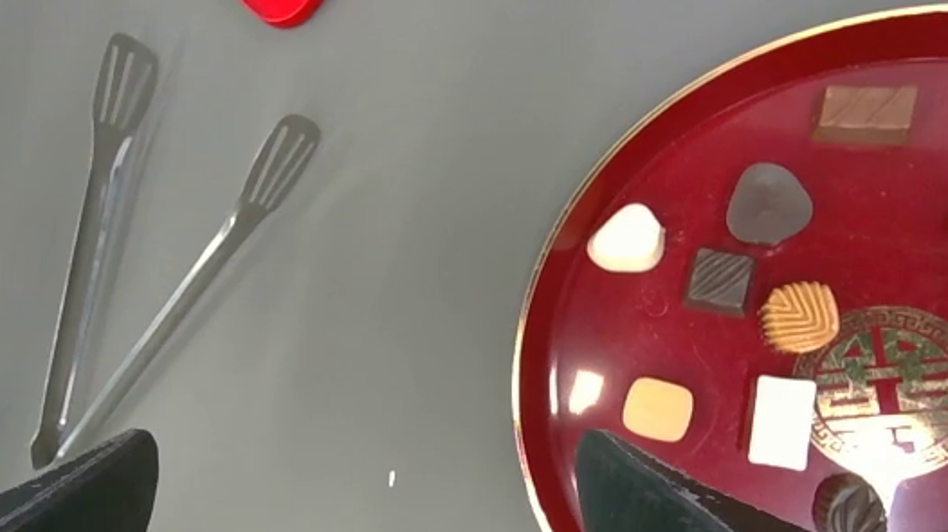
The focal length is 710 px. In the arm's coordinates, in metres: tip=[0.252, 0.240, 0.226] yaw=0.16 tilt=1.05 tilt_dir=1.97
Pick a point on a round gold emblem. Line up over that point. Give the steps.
Round gold emblem: pixel (884, 377)
Going straight down, the gripper lands at: (528, 441)
Offset right in the picture ≈ 0.145 m
Offset up in the picture ≈ 0.026 m
Picture right, in the arm's axes = (cos(yaw), sin(yaw)) = (cos(0.16), sin(0.16)) = (0.987, 0.159)
Picture up, in the arm's axes = (-sin(yaw), cos(yaw)) = (-0.159, 0.987)
Move = offset right * picture right + offset up * picture up = 0.145 * (0.987, 0.159) + 0.026 * (-0.159, 0.987) = (0.139, 0.049) m
Goal = tip + move = (0.252, 0.240) + (0.139, 0.049) = (0.391, 0.289) m
Distance to move = sqrt(0.139^2 + 0.049^2) = 0.147 m
Already lined up (within 0.02 m)? 0.147 >= 0.02, so no
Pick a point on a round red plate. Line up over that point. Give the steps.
Round red plate: pixel (880, 238)
Going straight down, the gripper lands at: (528, 441)
Offset right in the picture ≈ 0.147 m
Offset up in the picture ≈ 0.085 m
Picture right, in the arm's axes = (cos(yaw), sin(yaw)) = (cos(0.16), sin(0.16)) = (0.987, 0.159)
Picture up, in the arm's axes = (-sin(yaw), cos(yaw)) = (-0.159, 0.987)
Move = offset right * picture right + offset up * picture up = 0.147 * (0.987, 0.159) + 0.085 * (-0.159, 0.987) = (0.132, 0.107) m
Goal = tip + move = (0.252, 0.240) + (0.132, 0.107) = (0.384, 0.347) m
Distance to move = sqrt(0.132^2 + 0.107^2) = 0.170 m
Already lined up (within 0.02 m)? 0.170 >= 0.02, so no
